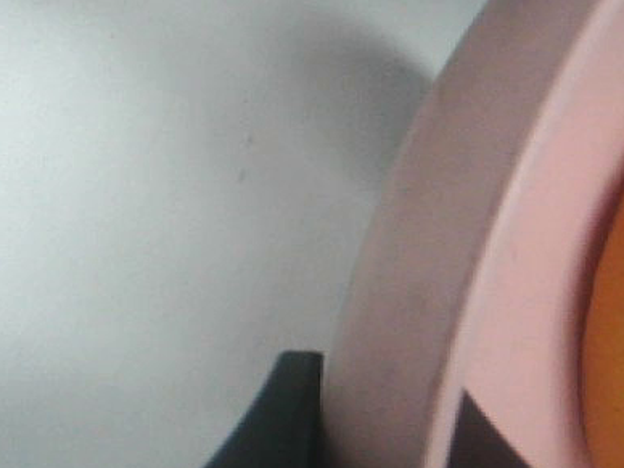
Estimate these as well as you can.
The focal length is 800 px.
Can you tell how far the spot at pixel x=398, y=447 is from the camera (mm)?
around 79 millimeters

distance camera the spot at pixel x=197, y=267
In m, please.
around 0.220 meters

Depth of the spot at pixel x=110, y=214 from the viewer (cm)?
around 19.8 centimeters

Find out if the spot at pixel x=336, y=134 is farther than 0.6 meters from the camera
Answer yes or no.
no

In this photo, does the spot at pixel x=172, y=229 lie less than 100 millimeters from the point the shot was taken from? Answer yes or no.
no

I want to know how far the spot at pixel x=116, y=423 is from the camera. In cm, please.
around 21.2 centimeters

